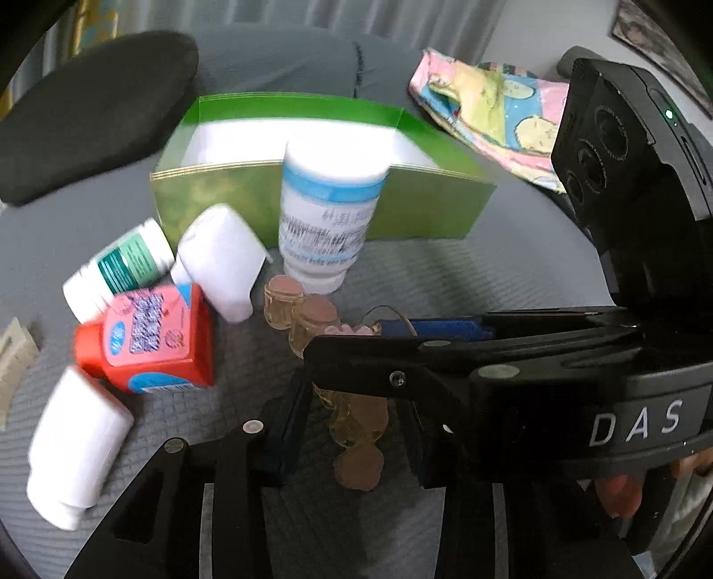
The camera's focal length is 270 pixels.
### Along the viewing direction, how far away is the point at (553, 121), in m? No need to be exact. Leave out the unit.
0.49

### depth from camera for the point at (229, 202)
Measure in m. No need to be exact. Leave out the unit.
0.15

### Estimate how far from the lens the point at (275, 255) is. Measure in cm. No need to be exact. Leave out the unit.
19

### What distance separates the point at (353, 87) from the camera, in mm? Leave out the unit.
463

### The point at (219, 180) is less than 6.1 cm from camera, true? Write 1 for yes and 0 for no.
0

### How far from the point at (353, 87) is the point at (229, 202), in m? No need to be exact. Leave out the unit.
0.52

